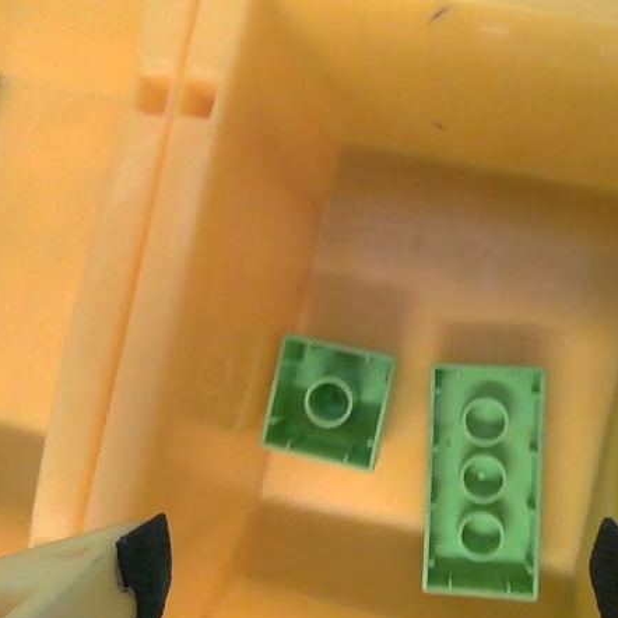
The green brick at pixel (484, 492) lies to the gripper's right.
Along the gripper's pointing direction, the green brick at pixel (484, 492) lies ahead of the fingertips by 5.0 cm.
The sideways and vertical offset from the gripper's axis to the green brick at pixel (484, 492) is 3.0 cm to the right and 3.2 cm down.
